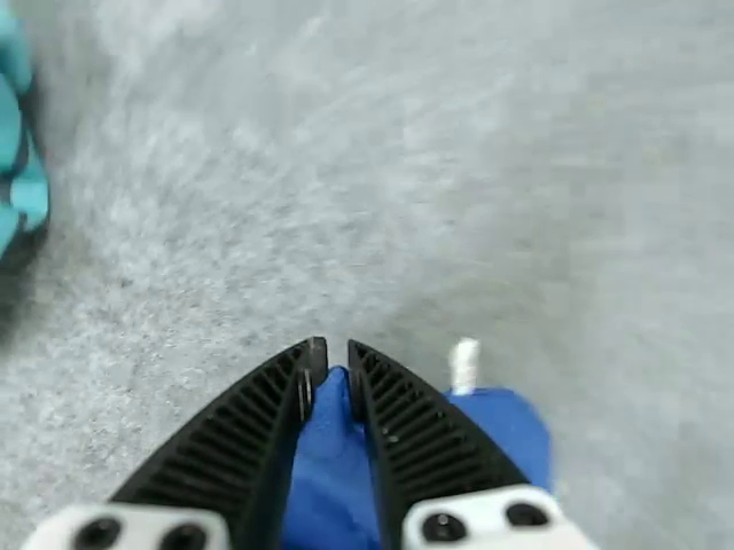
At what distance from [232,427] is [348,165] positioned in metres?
0.13

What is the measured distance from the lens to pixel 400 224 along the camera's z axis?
21.7 cm

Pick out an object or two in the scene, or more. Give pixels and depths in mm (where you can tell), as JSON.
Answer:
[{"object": "blue shirt", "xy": [332, 457]}, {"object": "white tag", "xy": [465, 364], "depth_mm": 239}, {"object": "teal shirt", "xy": [17, 171], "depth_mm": 174}]

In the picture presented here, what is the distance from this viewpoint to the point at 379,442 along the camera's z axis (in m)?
0.10

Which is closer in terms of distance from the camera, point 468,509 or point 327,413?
point 468,509

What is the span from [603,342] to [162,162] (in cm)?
21.6

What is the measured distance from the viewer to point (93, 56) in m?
0.18

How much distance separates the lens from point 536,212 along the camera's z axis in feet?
0.76

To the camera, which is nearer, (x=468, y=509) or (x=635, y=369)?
(x=468, y=509)

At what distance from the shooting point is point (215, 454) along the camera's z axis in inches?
3.59

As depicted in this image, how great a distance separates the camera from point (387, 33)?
0.649ft

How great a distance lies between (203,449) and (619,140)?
0.22 m

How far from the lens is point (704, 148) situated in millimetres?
242

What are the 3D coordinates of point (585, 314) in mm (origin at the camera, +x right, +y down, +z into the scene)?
(110, 22, 249)

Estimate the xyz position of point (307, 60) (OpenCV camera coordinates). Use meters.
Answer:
(-0.017, -0.077, 0.194)

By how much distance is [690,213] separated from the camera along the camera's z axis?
25.0 cm

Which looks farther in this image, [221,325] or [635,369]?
[635,369]

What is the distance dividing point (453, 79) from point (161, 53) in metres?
0.11
